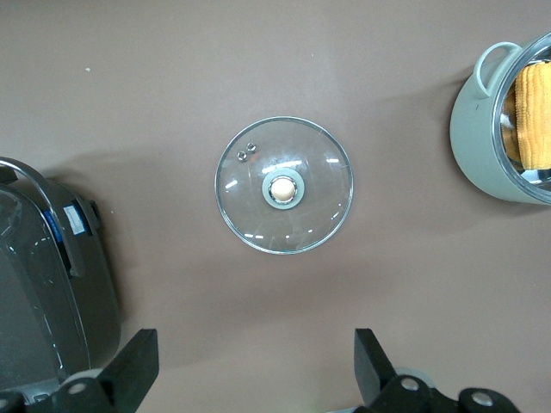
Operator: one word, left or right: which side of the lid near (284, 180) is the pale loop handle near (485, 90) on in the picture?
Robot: right
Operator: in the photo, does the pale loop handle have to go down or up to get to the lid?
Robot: down
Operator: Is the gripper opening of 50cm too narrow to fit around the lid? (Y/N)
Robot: N.
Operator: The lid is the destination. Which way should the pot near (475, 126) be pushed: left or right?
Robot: left
